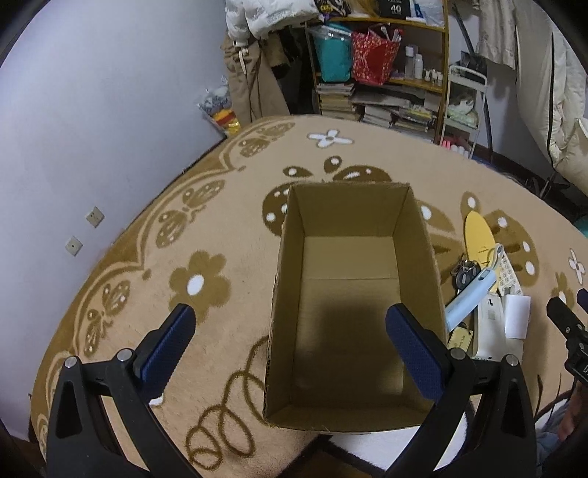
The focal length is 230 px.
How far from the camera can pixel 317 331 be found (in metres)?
0.26

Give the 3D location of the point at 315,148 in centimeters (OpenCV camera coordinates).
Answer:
(5.5, -20.5, 47.5)

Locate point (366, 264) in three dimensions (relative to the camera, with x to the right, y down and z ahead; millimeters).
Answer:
(103, 34, 299)

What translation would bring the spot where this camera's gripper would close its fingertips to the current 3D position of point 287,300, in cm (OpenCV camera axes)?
(-0.3, 2.6, 9.3)

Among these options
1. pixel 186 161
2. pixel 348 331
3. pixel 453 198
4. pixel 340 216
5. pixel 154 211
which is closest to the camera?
pixel 348 331

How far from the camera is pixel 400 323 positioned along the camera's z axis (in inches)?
3.59

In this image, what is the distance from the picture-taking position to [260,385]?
0.23 m

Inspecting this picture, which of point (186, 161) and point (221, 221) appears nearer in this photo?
point (221, 221)

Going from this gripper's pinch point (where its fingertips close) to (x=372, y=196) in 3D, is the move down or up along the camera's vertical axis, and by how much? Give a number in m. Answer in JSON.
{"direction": "up", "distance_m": 0.086}

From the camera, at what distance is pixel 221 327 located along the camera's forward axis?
28.2 centimetres

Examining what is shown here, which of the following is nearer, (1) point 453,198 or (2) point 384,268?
(2) point 384,268

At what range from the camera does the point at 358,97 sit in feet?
3.24

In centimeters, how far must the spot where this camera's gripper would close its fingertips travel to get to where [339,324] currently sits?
16.1

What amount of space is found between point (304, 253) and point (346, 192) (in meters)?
0.11

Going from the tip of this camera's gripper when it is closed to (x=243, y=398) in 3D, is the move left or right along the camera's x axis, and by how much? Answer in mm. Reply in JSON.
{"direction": "left", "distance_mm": 58}

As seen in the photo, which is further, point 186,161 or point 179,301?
point 186,161

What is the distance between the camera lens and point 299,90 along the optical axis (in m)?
1.13

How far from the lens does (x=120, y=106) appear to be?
73.1cm

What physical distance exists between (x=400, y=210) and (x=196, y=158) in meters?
1.30

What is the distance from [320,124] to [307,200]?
39.0cm

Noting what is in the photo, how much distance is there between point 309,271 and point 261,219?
129 mm

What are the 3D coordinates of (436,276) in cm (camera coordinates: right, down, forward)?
(12.6, 3.2, 16.7)

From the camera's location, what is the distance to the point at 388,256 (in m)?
0.30

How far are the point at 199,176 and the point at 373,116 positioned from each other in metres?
0.97

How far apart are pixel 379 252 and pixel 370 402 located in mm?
202

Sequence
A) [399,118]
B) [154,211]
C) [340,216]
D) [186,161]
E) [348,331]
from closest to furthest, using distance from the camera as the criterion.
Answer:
[348,331] < [340,216] < [154,211] < [399,118] < [186,161]

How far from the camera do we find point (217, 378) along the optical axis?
24.2 cm
